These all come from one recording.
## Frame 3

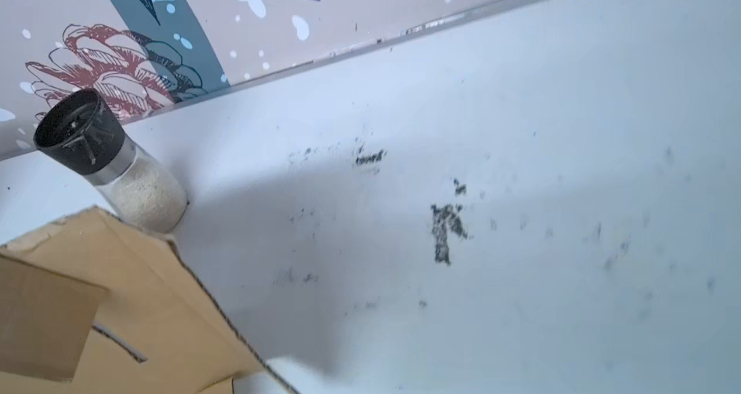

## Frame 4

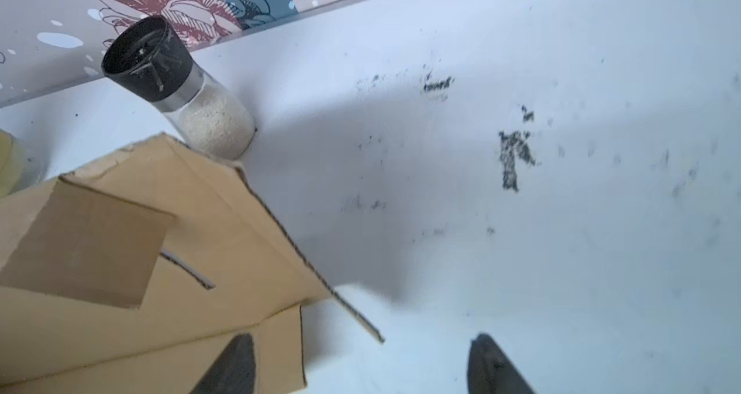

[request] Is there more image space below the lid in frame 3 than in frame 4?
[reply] no
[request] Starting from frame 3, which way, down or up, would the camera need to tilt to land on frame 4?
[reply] down
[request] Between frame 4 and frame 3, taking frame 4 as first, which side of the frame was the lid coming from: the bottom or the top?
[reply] the top
